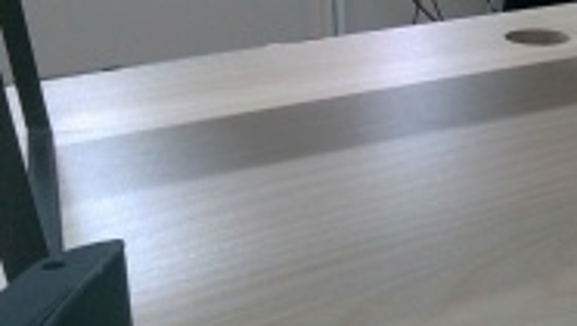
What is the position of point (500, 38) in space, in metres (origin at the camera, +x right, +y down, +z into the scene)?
(0.148, -0.086, 0.463)

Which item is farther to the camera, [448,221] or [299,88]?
[299,88]

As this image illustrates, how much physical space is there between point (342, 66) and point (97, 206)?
7.91 inches

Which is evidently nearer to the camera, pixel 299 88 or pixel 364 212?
pixel 364 212

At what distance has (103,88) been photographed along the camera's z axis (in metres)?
0.410

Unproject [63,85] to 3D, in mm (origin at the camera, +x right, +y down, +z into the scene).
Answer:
(-135, -46, 425)

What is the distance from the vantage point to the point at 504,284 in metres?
0.198

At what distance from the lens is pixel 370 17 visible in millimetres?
1542

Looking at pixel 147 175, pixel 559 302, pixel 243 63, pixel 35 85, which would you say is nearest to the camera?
pixel 559 302

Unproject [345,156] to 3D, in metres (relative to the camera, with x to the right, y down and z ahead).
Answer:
(0.026, -0.002, 0.294)

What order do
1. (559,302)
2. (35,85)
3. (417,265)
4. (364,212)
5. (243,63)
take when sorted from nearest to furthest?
(559,302)
(417,265)
(364,212)
(35,85)
(243,63)

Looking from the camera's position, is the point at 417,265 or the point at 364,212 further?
the point at 364,212

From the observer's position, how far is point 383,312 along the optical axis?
18.9 centimetres

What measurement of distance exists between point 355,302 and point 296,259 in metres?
0.032

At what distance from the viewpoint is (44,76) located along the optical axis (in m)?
1.376

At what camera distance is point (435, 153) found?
0.293 metres

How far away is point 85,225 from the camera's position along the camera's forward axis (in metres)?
0.255

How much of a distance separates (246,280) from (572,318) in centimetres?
9.8

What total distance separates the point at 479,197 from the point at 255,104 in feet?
0.504

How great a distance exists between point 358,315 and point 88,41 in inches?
50.58

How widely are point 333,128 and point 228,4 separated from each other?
45.45 inches

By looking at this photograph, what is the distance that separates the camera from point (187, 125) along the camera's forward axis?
345 millimetres

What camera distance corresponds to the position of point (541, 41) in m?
0.452
